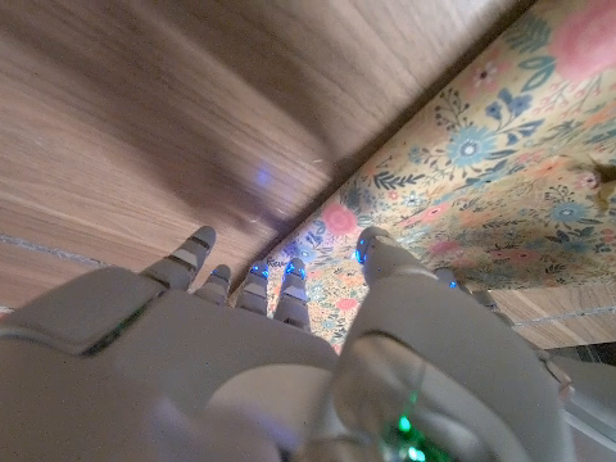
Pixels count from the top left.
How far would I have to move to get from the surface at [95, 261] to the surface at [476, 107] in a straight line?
Straight line: 12.7 inches.
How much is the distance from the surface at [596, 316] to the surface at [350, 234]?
~16.3 inches
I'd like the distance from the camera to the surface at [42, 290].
It's about 12.9 inches away.
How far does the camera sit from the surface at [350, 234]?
7.4 inches or so.
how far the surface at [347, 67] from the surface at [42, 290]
16.9 inches
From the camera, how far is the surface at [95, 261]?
Roughly 10.4 inches from the viewpoint.
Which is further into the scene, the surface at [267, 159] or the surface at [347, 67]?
The surface at [267, 159] is farther.
